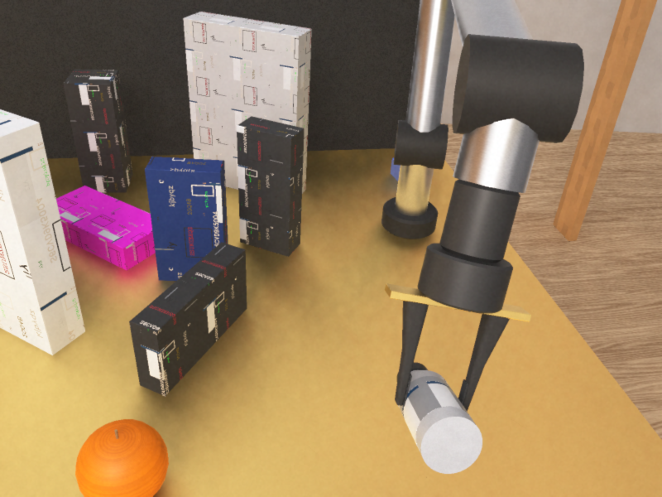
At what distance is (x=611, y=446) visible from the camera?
0.67 meters

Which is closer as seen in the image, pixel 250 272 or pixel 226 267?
pixel 226 267

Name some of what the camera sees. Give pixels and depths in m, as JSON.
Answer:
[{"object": "bottle", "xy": [439, 422], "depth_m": 0.431}, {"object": "box", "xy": [270, 184], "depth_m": 0.880}]

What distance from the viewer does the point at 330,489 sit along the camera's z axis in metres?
0.60

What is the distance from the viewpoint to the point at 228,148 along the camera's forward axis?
106.4cm

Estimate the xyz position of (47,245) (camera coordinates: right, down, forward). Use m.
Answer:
(-0.315, -0.003, 0.675)

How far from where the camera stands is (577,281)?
8.406ft

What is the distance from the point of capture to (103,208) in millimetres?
948

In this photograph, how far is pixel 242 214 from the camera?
93.1cm

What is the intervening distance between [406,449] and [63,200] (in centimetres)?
66.0

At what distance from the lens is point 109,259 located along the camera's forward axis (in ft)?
2.94

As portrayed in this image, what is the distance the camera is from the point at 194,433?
2.140ft

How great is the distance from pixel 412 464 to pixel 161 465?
0.25 metres

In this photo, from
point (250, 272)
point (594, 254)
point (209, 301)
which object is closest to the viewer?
point (209, 301)

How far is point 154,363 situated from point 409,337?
1.080ft

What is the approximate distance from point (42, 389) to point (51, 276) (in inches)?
5.07

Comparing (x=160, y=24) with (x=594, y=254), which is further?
(x=594, y=254)

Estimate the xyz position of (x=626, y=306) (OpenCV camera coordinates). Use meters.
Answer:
(1.183, 0.231, 2.439)
